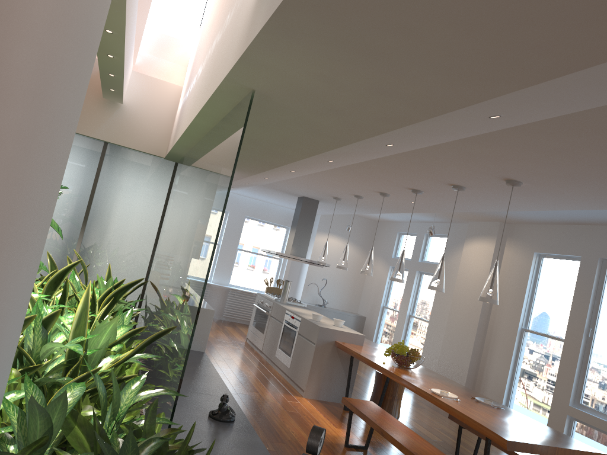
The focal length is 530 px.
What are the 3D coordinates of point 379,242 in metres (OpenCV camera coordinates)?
(1.57, 0.30, 10.87)

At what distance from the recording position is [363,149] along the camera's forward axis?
11.7 ft

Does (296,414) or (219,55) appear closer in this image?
(219,55)

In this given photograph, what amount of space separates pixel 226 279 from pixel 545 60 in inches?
372

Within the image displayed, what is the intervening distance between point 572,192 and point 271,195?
588 cm

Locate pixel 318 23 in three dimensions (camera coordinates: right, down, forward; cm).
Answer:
(5, -66, 170)

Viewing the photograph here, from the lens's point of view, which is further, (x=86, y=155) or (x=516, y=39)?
(x=86, y=155)

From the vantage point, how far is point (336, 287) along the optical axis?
35.6 ft

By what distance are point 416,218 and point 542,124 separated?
643 centimetres

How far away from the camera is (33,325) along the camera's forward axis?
2.54 metres

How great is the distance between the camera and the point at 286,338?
7.00 meters

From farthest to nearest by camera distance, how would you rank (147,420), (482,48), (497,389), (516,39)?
(497,389), (147,420), (482,48), (516,39)

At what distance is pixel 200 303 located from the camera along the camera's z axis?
2.49m

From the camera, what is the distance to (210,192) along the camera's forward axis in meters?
3.03

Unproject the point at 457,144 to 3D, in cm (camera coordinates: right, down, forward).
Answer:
(104, -56, 356)

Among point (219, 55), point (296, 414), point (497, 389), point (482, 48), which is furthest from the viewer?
point (497, 389)

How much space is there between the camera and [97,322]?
3104 millimetres

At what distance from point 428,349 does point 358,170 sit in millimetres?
4327

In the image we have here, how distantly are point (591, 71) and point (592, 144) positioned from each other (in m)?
1.51

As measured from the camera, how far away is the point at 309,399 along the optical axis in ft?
19.7

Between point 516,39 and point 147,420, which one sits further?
point 147,420

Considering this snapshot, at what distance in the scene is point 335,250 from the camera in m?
10.8

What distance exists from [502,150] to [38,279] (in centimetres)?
439
